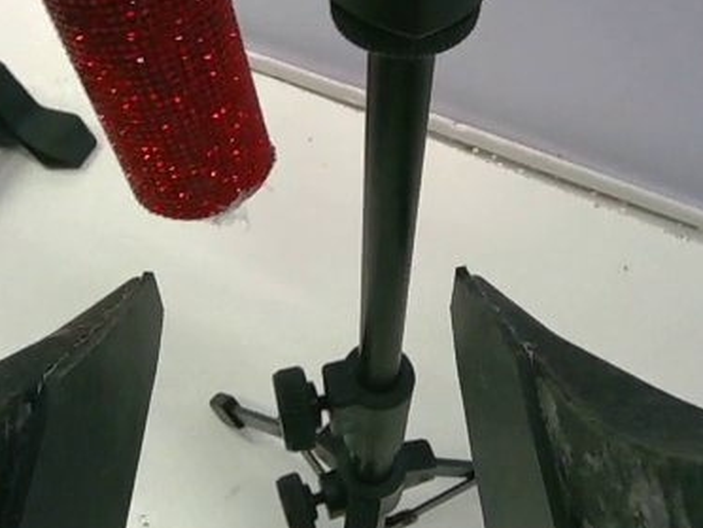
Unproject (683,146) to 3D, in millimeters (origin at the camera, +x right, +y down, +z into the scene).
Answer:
(188, -67, 419)

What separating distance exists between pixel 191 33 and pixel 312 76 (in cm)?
35.2

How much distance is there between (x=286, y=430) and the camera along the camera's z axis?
0.204 metres

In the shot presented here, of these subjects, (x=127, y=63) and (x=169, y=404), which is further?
(x=169, y=404)

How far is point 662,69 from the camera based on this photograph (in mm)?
388

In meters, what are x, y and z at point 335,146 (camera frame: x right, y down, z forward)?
(-0.010, -0.074, 0.461)

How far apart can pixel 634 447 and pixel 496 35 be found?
0.386 metres

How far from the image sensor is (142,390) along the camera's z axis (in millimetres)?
136

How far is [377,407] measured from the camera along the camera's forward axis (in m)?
0.194

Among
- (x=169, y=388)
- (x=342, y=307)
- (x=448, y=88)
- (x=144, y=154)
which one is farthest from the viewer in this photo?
(x=448, y=88)

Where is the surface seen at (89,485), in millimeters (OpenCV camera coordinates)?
(-37, 31, 108)

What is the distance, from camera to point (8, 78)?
432 mm

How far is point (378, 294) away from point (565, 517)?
0.080 metres

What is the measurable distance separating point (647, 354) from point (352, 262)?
0.160 meters

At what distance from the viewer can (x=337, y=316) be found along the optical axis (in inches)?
15.53

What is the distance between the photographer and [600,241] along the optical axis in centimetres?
42.4

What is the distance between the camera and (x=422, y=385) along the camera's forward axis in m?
0.374

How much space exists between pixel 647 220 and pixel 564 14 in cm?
13.1

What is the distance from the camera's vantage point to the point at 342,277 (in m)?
0.408

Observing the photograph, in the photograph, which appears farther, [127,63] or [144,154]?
[144,154]

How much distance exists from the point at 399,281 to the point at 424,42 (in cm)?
6.6

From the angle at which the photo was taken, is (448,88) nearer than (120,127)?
No

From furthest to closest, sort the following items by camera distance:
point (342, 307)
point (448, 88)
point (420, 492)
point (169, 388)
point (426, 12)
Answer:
point (448, 88) > point (342, 307) > point (169, 388) > point (420, 492) > point (426, 12)
